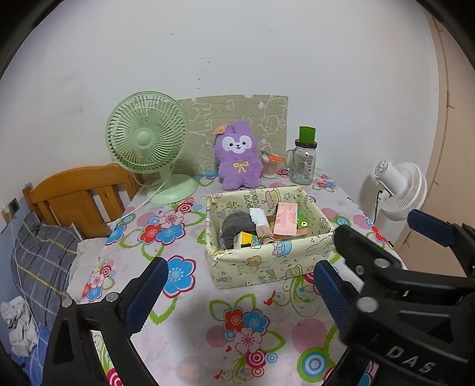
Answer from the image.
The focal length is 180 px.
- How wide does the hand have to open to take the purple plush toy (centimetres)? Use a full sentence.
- To fit around the purple plush toy, the fingers should spread 12 centimetres.
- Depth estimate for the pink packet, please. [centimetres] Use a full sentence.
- The camera is separated from the pink packet by 32 centimetres.
